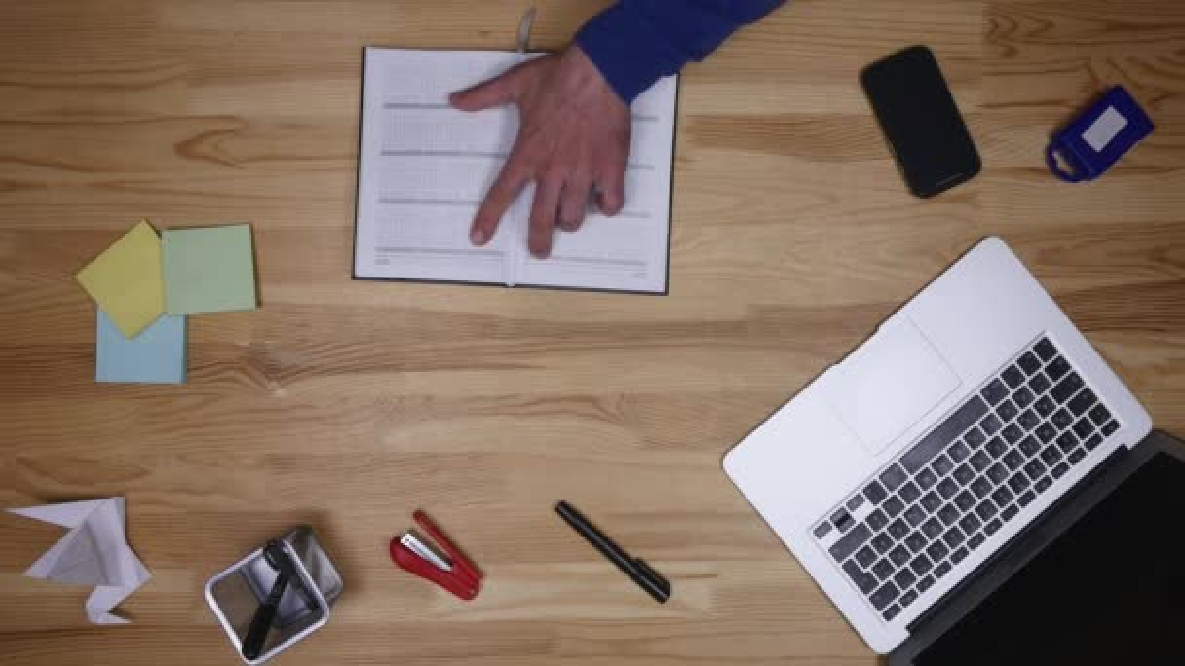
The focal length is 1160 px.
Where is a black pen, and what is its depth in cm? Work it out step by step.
Position in the image: (616, 554)
Edges: (556, 505), (669, 596)
Size in the image = sqrt((669 - 556)^2 + (596 - 505)^2) = 145 px
Real size: about 13.3 cm
Depth = focal length * real size / size in the image = 1160 * 13.3 / 145 = 106.4 cm
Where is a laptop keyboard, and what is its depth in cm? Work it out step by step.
Position in the image: (965, 480)
Edges: (848, 577), (1082, 382)
Size in the image = sqrt((1082 - 848)^2 + (577 - 382)^2) = 305 px
Real size: about 27.3 cm
Depth = focal length * real size / size in the image = 1160 * 27.3 / 305 = 103.8 cm
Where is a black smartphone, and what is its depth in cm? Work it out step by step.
Position in the image: (920, 121)
Edges: (891, 55), (950, 187)
Size in the image = sqrt((950 - 891)^2 + (187 - 55)^2) = 145 px
Real size: about 13.2 cm
Depth = focal length * real size / size in the image = 1160 * 13.2 / 145 = 105.6 cm
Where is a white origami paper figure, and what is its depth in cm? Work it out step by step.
Position in the image: (90, 554)
Edges: (57, 505), (125, 622)
Size in the image = sqrt((125 - 57)^2 + (622 - 505)^2) = 135 px
Real size: about 12.4 cm
Depth = focal length * real size / size in the image = 1160 * 12.4 / 135 = 106.5 cm
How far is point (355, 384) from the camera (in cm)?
107.6
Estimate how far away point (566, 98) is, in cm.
104.1
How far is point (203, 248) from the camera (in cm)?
107.3
